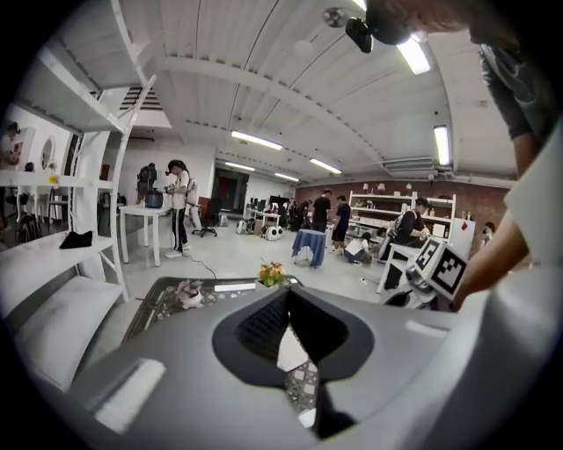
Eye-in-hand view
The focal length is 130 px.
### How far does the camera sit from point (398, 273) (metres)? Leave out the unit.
1.64

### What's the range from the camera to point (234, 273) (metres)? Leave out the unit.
1.72

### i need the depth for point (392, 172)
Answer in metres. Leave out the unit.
2.95

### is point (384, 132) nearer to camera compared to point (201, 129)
yes

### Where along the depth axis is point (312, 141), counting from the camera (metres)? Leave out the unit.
3.07

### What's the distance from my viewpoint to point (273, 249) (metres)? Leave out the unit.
3.08

